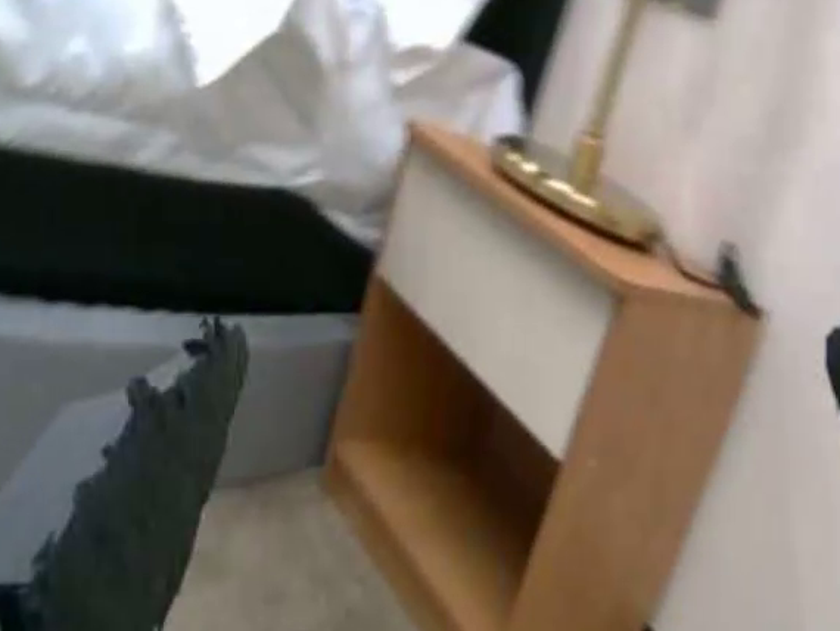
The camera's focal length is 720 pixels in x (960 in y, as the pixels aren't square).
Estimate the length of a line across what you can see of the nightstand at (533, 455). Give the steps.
Physical size ≈ 49.5 cm
Opposite edges: (347, 388), (691, 513)
Size in pixels = sqrt((691 - 347)^2 + (513 - 388)^2) = 366 px
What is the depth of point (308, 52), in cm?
76.4
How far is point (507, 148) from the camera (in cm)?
92.4
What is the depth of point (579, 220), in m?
0.837
